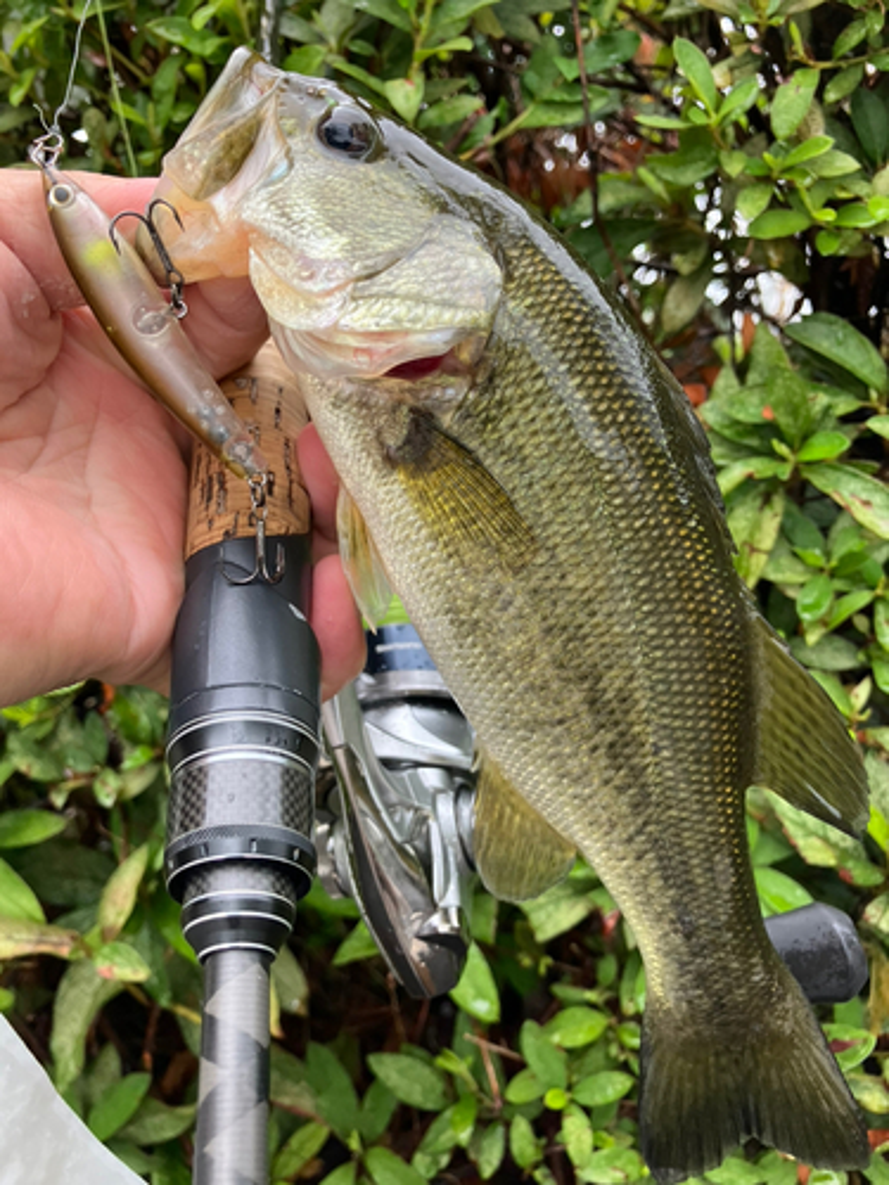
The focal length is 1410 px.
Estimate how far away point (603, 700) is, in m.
0.300
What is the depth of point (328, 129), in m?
0.295
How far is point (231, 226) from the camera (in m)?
0.285
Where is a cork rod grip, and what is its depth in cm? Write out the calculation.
Position in the image: (276, 442)
Edge pixels: (226, 539), (276, 349)
Span in pixels = √((276 - 226)² + (539 - 349)²) = 196 px
Real span ≈ 4.4 cm
Distance from the camera = focal length × real span / span in pixels = 1410 × 4.4 / 196 = 31.7 cm
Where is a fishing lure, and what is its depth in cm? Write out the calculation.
Position in the image: (141, 314)
Edge pixels: (32, 145), (250, 477)
Span in pixels = √((250 - 32)² + (477 - 145)²) = 397 px
Real span ≈ 8.0 cm
Distance from the camera = focal length × real span / span in pixels = 1410 × 8.0 / 397 = 28.4 cm
